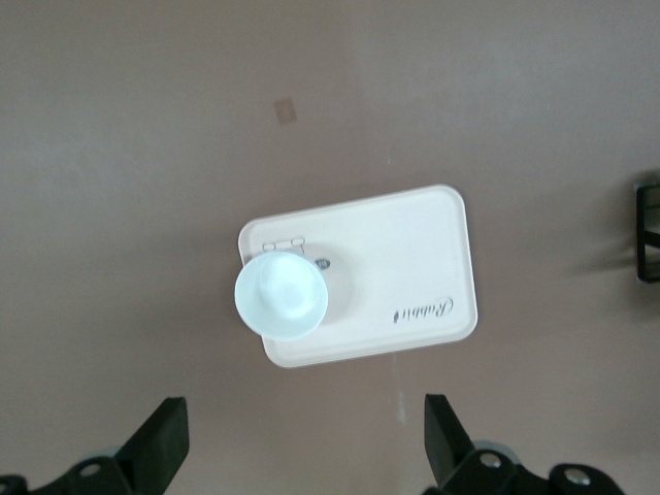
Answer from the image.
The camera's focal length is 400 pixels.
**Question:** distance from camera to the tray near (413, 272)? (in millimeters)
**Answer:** 549 millimeters

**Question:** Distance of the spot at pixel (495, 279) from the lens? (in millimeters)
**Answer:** 549 millimeters

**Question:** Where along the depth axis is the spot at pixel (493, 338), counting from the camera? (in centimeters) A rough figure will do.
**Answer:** 57 centimeters

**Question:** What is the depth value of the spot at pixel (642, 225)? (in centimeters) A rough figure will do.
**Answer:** 52 centimeters

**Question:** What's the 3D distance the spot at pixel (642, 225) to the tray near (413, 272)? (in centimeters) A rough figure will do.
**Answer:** 30 centimeters

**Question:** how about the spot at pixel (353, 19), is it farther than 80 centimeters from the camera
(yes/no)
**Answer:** No

